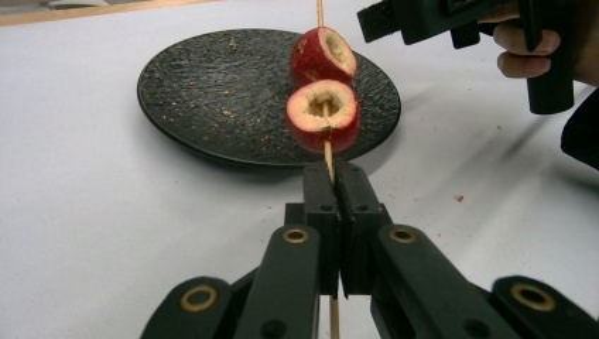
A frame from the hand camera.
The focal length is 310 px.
Which is the far one, pixel (574, 33) or pixel (79, 38)? Tell me briefly.
Answer: My answer is pixel (79, 38).
Need depth of pixel (264, 127) from the camera. Tell me briefly.
Answer: The depth is 0.226 metres.
Find the distance between pixel (184, 325) and the camera. Tell me briefly.
Answer: The depth is 0.050 metres.
